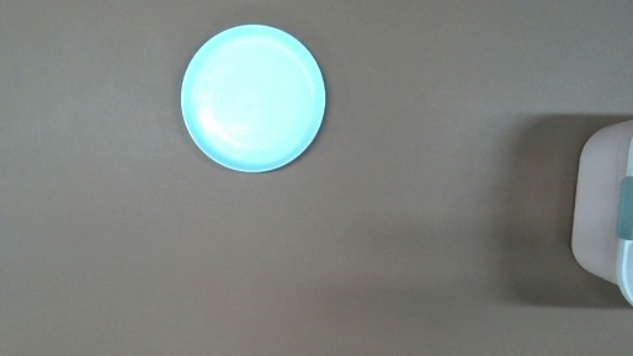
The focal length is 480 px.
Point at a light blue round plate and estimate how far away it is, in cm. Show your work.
Position in the image: (254, 96)
Opposite edges: (253, 25), (253, 171)
Span in the image = 171 - 25 = 146 px
Physical span ≈ 18.6 cm
Depth = focal length × physical span / span in the image = 480 × 18.6 / 146 = 61.2 cm
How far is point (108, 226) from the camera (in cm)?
65.5
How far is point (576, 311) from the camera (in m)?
0.650
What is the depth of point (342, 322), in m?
0.661
